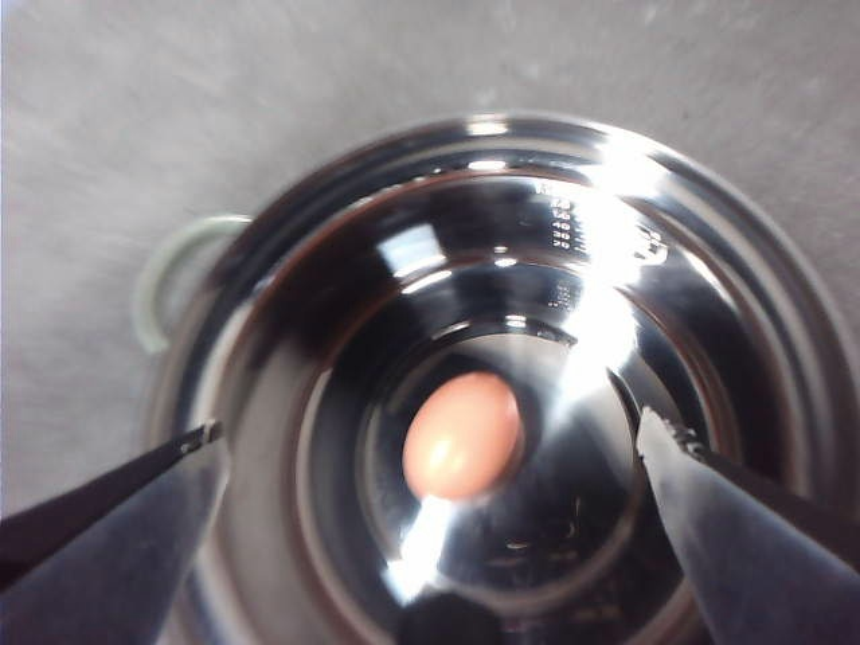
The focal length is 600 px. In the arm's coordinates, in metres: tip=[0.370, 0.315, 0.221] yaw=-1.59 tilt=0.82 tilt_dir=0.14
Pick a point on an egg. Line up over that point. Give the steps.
Egg: at (464, 436)
Spot straight below the gripper: (494, 524)
Gap right in the picture: about -0.008 m
Gap up in the picture: about 0.028 m
Picture right, in the arm's axes = (cos(yaw), sin(yaw)) = (cos(-1.59), sin(-1.59)) = (-0.019, -1.000)
Picture up, in the arm's axes = (-sin(yaw), cos(yaw)) = (1.000, -0.019)
Move = gap right * picture right + gap up * picture up = -0.008 * (-0.019, -1.000) + 0.028 * (1.000, -0.019) = (0.028, 0.007) m
New position = tip + move = (0.370, 0.315) + (0.028, 0.007) = (0.398, 0.322) m
Distance to move = sqrt(0.028^2 + 0.007^2) = 0.029 m
Lined up before the move (within 0.02 m)? 0.029 >= 0.02, so no
